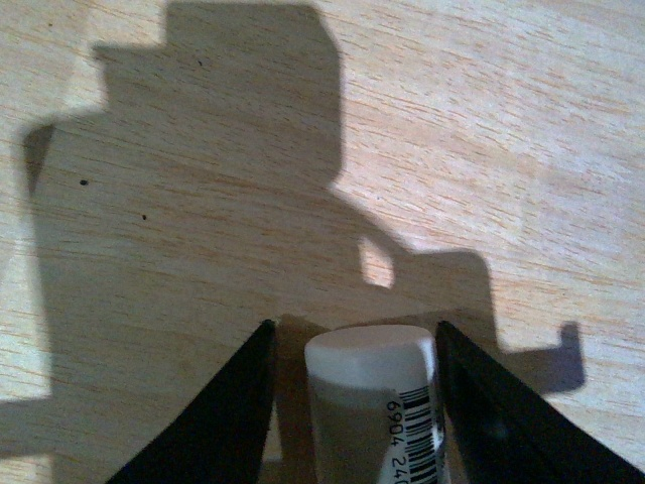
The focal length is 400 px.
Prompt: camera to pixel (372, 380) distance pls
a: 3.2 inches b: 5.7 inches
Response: a

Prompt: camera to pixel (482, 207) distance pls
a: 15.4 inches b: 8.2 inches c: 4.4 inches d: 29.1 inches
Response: c

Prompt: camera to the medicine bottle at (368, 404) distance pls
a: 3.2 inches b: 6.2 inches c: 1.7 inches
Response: a

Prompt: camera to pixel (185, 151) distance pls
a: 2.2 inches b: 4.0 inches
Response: b

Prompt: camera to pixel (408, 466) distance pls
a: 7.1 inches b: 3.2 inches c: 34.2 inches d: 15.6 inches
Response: b

